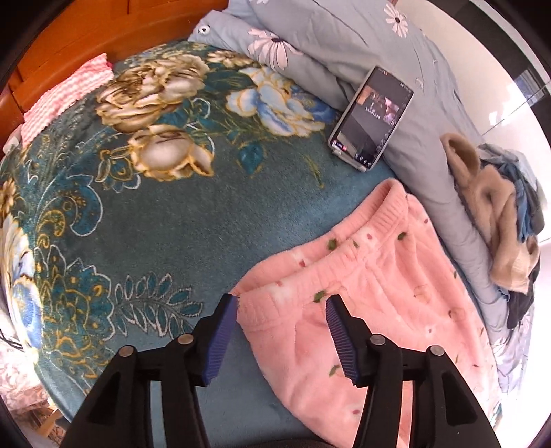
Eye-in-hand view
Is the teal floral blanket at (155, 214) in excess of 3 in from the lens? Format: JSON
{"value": true}

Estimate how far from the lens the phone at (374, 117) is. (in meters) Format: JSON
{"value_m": 0.241}

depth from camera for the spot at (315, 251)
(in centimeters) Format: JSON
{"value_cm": 22.1}

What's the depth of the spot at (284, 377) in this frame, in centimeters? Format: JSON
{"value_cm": 15.8}

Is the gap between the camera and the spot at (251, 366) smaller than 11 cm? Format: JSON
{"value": false}

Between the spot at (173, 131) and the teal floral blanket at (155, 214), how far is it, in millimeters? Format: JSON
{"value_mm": 121}

